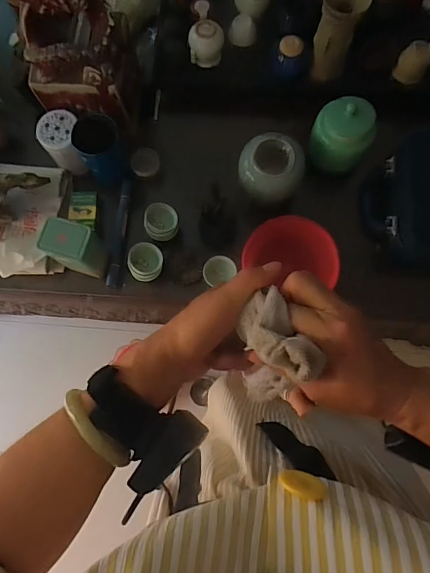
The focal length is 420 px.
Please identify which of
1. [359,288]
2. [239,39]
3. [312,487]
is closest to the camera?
[312,487]

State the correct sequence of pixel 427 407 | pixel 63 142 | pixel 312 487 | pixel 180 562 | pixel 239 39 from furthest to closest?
pixel 239 39 → pixel 63 142 → pixel 427 407 → pixel 312 487 → pixel 180 562

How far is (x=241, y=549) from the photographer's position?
19.6 cm

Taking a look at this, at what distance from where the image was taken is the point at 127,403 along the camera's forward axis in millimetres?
325

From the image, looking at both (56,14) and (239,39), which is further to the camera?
(239,39)

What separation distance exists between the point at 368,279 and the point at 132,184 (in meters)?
0.569

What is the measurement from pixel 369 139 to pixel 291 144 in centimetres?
15.0

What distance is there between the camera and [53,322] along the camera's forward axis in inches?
58.83

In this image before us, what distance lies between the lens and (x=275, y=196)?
795 mm

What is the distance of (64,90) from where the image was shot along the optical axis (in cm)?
77.8

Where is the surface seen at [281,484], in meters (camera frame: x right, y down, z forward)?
(0.035, 0.103, 0.216)

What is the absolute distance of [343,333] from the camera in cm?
29.1

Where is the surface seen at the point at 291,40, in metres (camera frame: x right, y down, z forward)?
(0.150, -0.487, 0.821)

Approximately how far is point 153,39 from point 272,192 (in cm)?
48.3

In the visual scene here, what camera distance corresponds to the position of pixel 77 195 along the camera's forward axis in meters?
0.859

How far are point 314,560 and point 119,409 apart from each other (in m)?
0.183

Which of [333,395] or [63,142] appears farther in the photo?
[63,142]

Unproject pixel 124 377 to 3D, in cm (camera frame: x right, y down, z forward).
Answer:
(-7.0, 7.1, 32.2)

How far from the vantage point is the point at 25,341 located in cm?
150.8

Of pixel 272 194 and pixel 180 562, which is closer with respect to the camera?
pixel 180 562

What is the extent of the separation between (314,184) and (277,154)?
229mm

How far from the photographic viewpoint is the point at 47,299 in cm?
104.2

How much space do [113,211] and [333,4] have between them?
0.564 m
